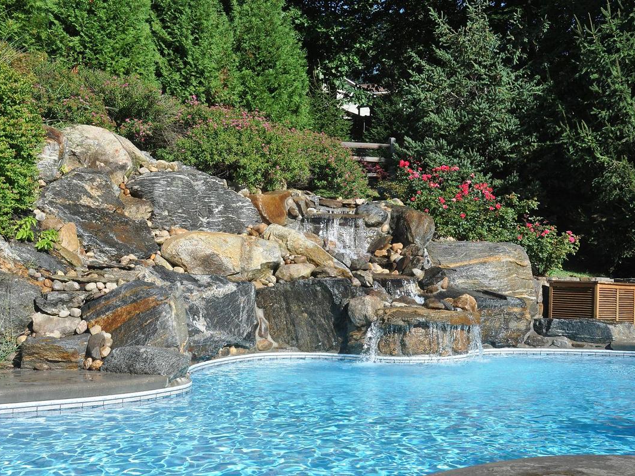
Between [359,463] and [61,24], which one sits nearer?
[359,463]

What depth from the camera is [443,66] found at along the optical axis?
1855 centimetres

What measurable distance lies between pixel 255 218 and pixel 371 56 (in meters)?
11.8

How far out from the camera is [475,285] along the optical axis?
12129 mm

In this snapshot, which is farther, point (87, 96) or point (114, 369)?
point (87, 96)

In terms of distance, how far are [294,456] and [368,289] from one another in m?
5.63

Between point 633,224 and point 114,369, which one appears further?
point 633,224

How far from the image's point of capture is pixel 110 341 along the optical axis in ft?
24.4

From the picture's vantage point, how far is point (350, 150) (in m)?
16.4

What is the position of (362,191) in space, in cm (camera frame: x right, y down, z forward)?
(109, -113, 1483)

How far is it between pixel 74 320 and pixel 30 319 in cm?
54

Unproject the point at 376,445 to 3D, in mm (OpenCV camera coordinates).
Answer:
(504, 1769, 5213)

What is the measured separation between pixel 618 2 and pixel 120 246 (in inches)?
515

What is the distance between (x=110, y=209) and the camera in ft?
33.6

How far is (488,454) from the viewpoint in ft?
16.5

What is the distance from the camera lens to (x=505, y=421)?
608cm

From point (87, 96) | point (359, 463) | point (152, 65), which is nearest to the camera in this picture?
point (359, 463)

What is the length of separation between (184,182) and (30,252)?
370 centimetres

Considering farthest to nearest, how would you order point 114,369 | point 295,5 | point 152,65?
1. point 295,5
2. point 152,65
3. point 114,369

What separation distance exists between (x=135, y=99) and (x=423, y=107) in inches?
310

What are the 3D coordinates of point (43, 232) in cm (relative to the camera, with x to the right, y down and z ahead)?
(-381, -7, 862)

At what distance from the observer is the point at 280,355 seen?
31.8 feet

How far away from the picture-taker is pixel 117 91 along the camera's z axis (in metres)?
12.8
